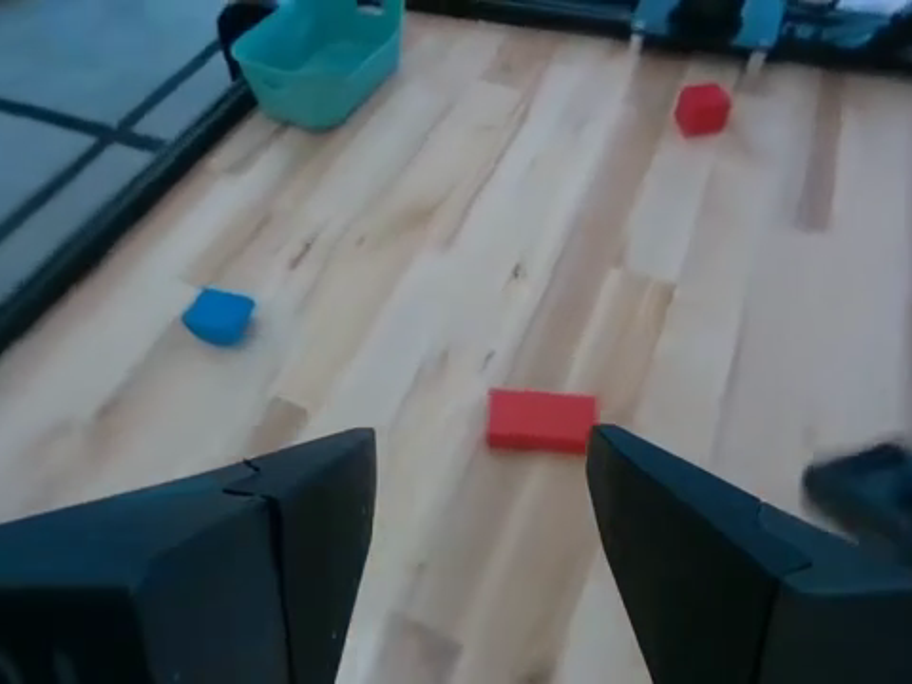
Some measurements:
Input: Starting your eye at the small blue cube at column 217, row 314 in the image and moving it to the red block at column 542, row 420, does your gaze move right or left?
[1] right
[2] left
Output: 1
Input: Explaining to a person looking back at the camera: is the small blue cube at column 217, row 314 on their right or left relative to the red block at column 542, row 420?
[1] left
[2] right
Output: 2
